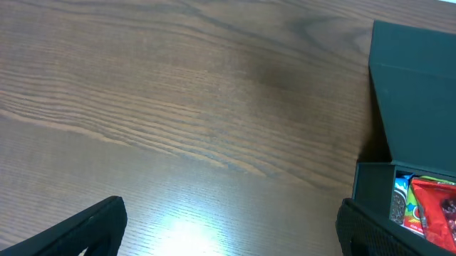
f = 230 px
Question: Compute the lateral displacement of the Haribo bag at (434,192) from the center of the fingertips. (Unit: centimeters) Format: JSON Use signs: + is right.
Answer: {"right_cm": 27}

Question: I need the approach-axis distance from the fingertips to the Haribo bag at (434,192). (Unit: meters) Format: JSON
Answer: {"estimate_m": 0.16}

